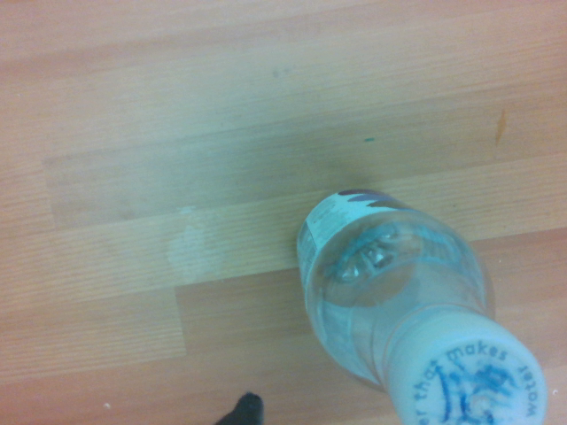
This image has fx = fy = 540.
- From where this photo was taken, how far away is point (188,403) (millimetres)? Answer in a sentence.
- The distance between the camera and point (188,403) comes out to 326 millimeters.
- Estimate the distance from the camera to point (353,87). Use millimetres. Tell me briefly.
- In camera coordinates, point (353,87) has a depth of 313 millimeters.
- So how far away from us is point (194,409) in this picture (millimetres)? Tell me briefly.
- Point (194,409) lies at roughly 326 millimeters from the camera.
- What distance separates point (547,154) from the camera (millimetres)? Tell me briefly.
- The image puts point (547,154) at a depth of 320 millimeters.
- Straight-line distance, point (547,154) to point (194,409) (millimetres)? Tell me briefly.
- The Euclidean distance from point (547,154) to point (194,409) measures 260 millimeters.
- Q: distance between point (166,193) and point (188,403) (millimetres)? Answer in a sentence.
- Point (188,403) lies at a distance from point (166,193) of about 127 millimeters.
